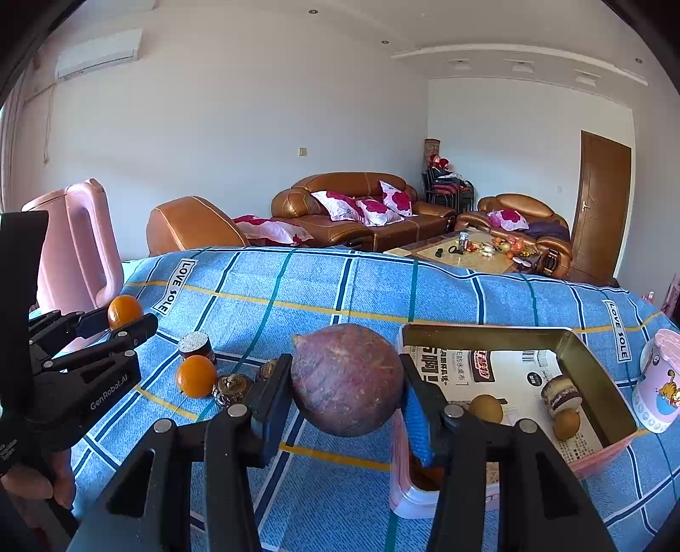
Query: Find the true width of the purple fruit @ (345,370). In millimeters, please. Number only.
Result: 43
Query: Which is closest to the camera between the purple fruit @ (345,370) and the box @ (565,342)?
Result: purple fruit
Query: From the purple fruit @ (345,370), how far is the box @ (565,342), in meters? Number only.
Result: 0.267
